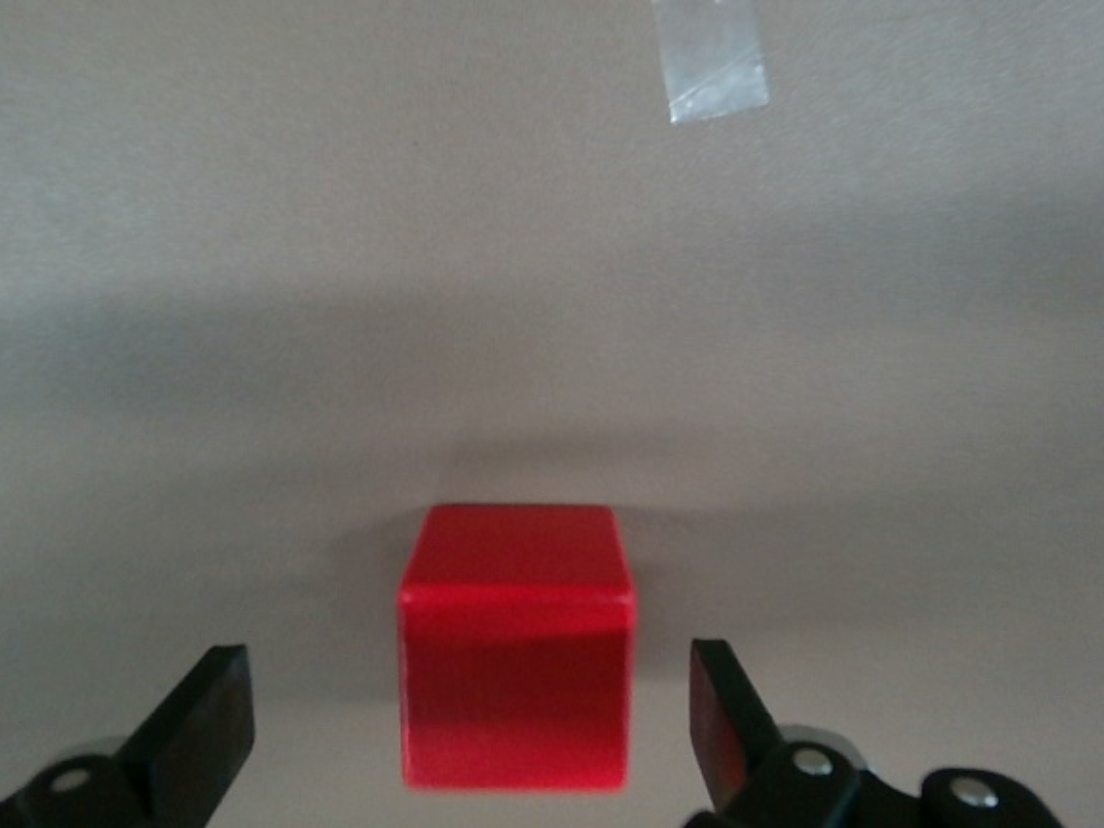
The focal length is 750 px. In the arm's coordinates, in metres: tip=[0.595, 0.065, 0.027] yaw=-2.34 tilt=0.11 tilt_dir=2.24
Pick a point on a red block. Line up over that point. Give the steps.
Red block: pixel (516, 644)
Where the gripper would land: (475, 657)
Gap right in the image: about 0.009 m
Gap up in the image: about 0.008 m
Image right, in the arm's axes = (cos(yaw), sin(yaw)) = (cos(-2.34), sin(-2.34)) = (-0.696, -0.718)
Image up, in the arm's axes = (-sin(yaw), cos(yaw)) = (0.718, -0.696)
Move = gap right * image right + gap up * image up = 0.009 * (-0.696, -0.718) + 0.008 * (0.718, -0.696) = (-0.001, -0.012) m
Target = tip + move = (0.595, 0.065) + (-0.001, -0.012) = (0.594, 0.053) m
Distance to move = sqrt((-0.001)^2 + (-0.012)^2) = 0.012 m
Lined up already (within 0.02 m)? 0.012 < 0.02, so yes
